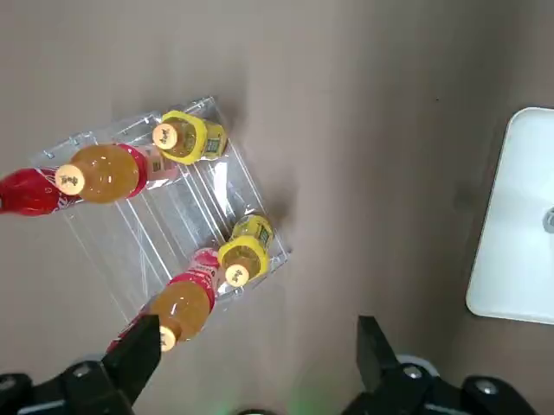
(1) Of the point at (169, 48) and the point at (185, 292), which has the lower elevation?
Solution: The point at (169, 48)
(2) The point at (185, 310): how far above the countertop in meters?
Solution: 0.251 m
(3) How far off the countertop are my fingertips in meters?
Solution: 0.454 m
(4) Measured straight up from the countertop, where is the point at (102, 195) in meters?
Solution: 0.264 m
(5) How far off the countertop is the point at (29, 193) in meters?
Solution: 0.287 m
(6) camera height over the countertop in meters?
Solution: 0.598 m
